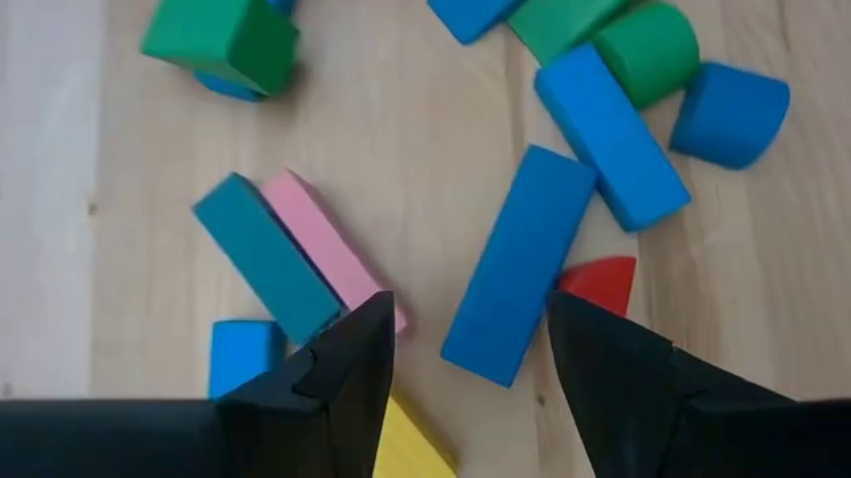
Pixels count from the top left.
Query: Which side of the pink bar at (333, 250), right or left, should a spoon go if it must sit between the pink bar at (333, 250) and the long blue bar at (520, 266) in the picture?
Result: right
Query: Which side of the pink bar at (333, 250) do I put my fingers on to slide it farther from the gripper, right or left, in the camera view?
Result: right
